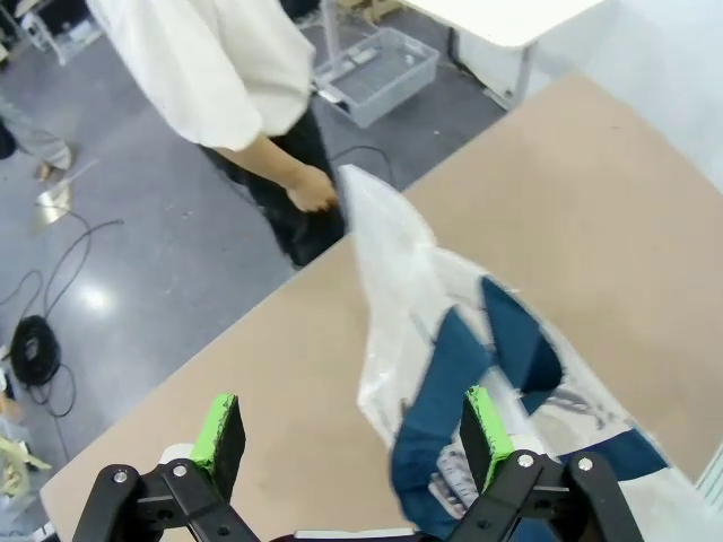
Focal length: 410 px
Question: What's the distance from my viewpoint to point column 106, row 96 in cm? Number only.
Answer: 219.0

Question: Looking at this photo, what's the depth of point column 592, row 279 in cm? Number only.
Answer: 46.4

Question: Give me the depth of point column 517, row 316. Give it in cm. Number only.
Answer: 19.1

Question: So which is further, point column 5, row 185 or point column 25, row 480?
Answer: point column 5, row 185

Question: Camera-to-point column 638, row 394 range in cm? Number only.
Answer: 40.0

